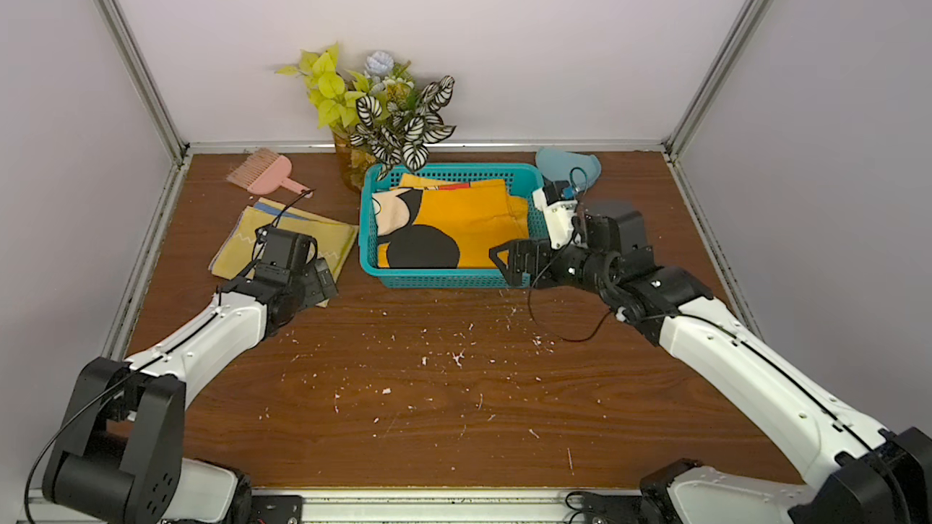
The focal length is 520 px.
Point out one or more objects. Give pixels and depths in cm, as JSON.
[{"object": "artificial potted plant", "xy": [384, 116], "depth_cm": 93.6}]
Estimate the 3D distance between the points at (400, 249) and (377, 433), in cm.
31.4
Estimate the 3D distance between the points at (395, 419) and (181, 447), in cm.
44.4
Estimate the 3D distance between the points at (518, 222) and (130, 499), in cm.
75.1
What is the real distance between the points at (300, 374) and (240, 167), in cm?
51.3
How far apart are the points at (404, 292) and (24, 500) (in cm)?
64.9
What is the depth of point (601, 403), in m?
0.862
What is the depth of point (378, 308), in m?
0.971
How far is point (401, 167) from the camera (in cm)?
93.1
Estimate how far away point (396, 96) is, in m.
0.953
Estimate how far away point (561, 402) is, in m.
0.865
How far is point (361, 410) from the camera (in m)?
0.855
